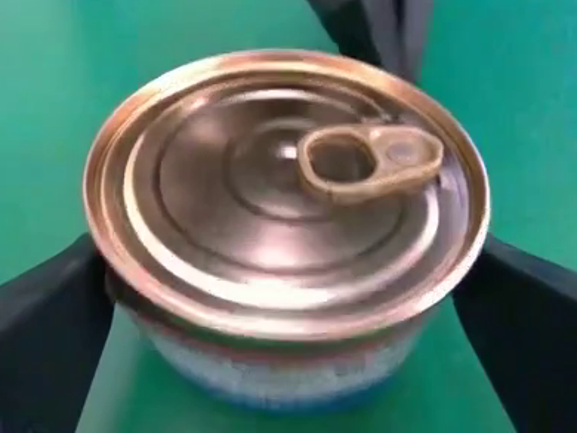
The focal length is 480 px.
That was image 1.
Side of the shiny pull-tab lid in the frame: right.
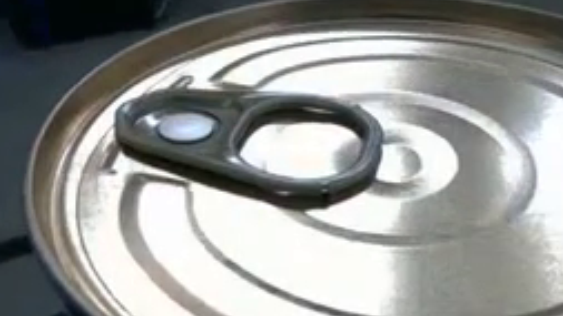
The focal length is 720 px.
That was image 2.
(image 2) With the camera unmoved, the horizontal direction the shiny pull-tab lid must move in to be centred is right.
